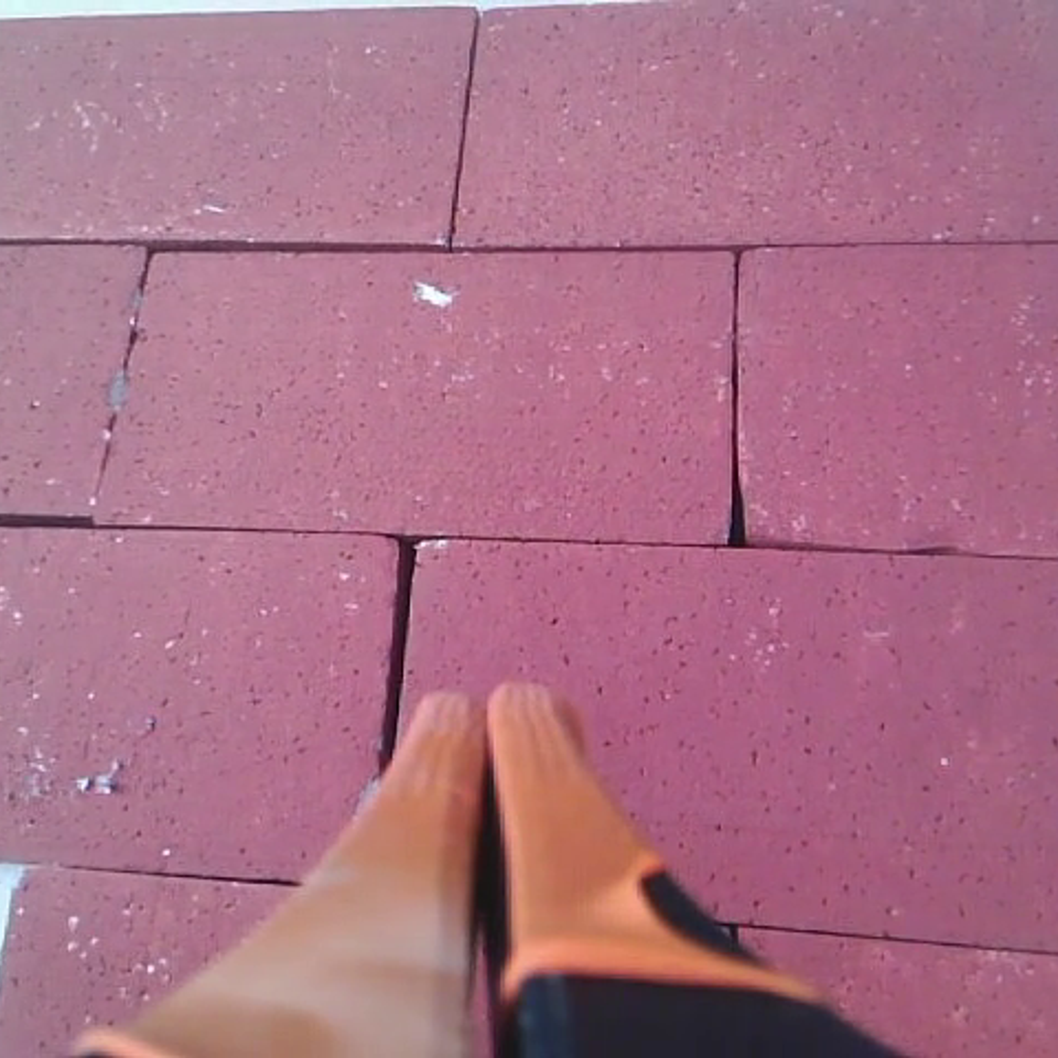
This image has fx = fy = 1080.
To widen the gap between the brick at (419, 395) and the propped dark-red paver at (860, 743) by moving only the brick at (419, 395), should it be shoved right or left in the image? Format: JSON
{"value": "left"}
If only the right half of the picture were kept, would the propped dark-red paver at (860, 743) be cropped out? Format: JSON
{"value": "no"}
